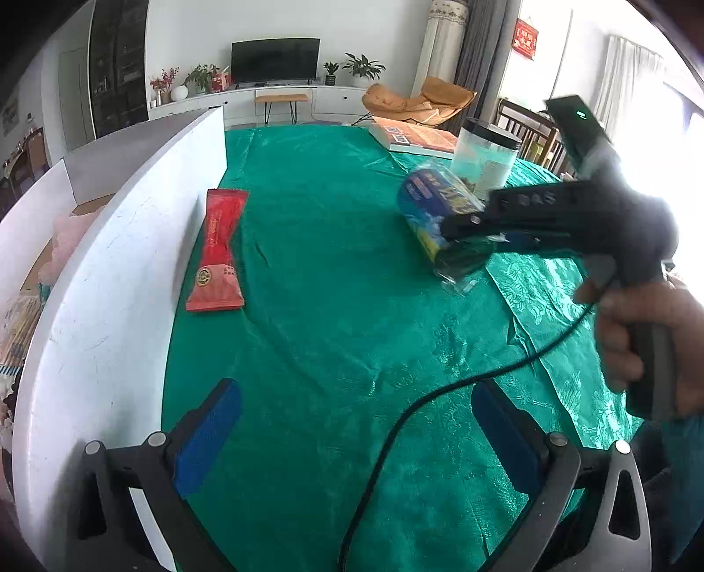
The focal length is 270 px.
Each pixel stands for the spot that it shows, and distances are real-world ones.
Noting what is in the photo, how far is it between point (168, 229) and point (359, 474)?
202 millimetres

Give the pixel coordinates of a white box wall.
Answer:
(114, 282)

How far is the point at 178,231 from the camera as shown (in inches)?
6.94

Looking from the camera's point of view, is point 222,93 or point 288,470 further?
point 222,93

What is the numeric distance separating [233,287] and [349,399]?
114 millimetres

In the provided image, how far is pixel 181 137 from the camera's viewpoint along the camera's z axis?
15.1cm

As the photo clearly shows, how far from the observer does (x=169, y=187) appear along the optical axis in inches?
5.76

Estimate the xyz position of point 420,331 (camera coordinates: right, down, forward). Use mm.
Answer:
(48, 21, 196)

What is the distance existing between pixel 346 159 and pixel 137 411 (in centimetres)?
41.8

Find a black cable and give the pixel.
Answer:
(396, 431)

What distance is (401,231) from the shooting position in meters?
0.274

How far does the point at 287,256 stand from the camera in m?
0.228

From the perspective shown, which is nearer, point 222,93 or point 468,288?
point 468,288

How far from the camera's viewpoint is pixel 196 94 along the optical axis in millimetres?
1763

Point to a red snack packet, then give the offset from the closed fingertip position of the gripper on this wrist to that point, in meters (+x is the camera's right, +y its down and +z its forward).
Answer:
[219, 251], offset (-0.103, -0.073, 0.056)

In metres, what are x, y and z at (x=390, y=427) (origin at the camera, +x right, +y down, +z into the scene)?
(0.020, 0.074, 0.148)

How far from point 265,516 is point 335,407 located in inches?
3.11

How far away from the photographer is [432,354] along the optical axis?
184 millimetres

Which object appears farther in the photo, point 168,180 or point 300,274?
point 300,274

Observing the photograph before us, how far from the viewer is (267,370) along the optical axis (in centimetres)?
16.1

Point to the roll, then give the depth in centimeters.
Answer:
(434, 211), 21.4 centimeters
